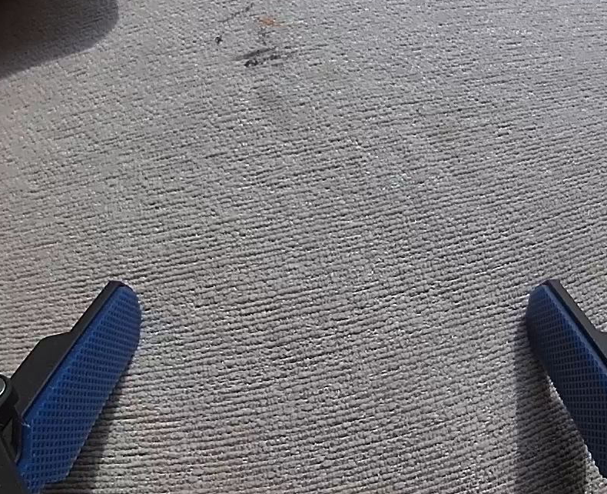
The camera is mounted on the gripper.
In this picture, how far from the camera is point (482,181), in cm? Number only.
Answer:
14.0
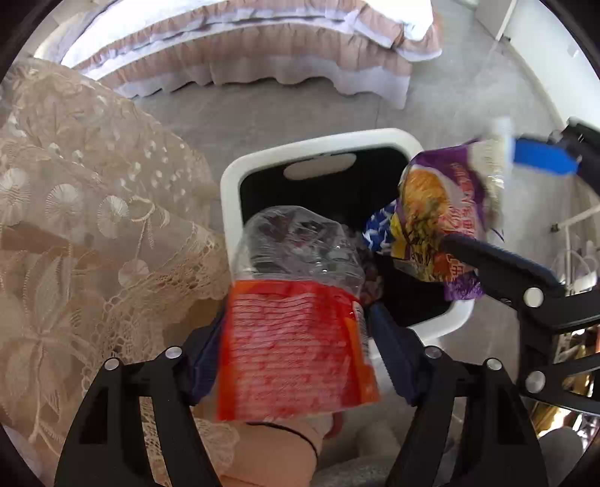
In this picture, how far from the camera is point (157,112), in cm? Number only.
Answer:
63.8
